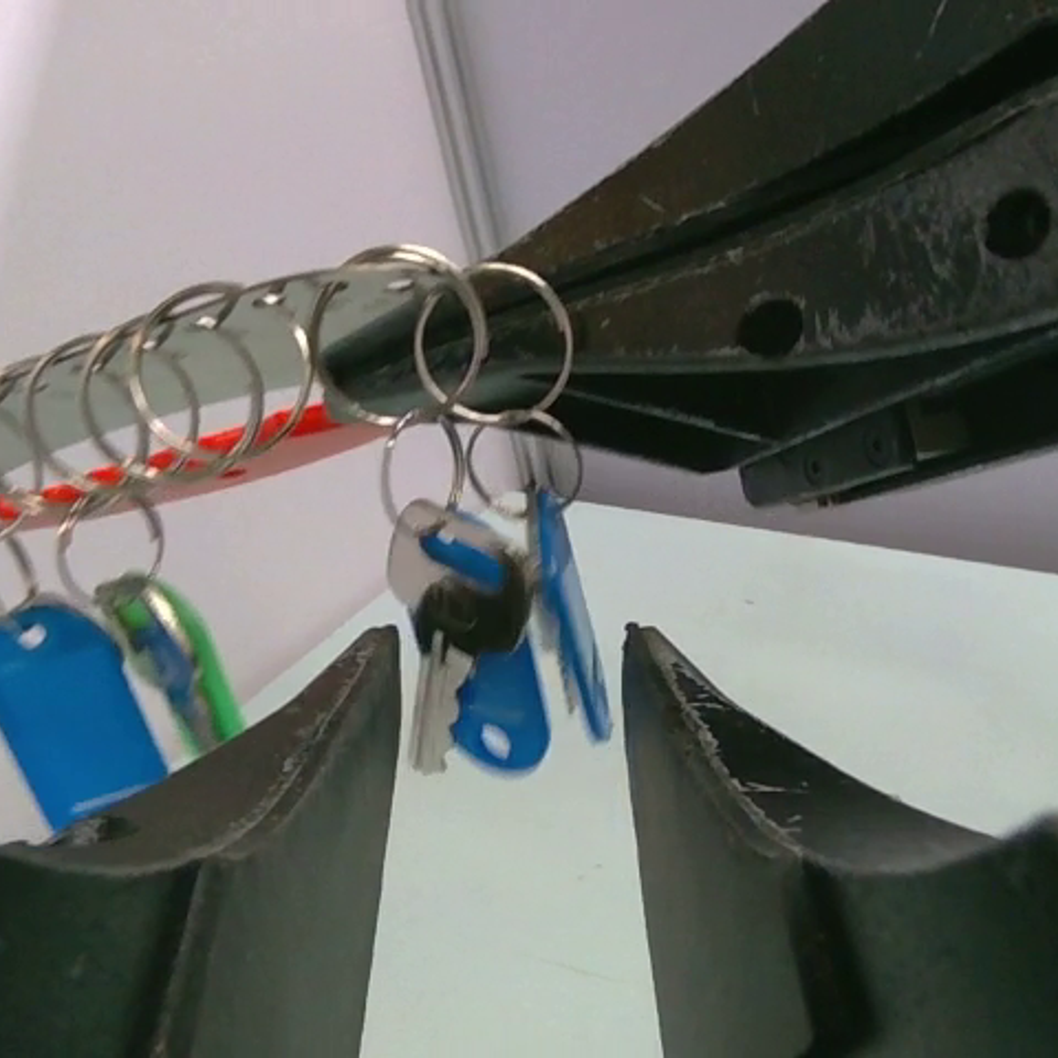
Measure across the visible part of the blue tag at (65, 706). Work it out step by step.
Real size ≈ 2.3 cm
Opposite edges: (4, 738), (124, 676)
Size in the image = √((124 - 4)² + (738 - 676)²) = 135 px
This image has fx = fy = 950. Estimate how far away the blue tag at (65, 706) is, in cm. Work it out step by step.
Distance = focal length × real size / size in the image = 950 × 2.3 / 135 = 16.2 cm
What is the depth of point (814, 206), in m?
0.12
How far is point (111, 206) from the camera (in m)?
0.64
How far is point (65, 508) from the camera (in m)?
0.15
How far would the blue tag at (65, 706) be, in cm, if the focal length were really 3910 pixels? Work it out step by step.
Distance = focal length × real size / size in the image = 3910 × 2.3 / 135 = 66.6 cm
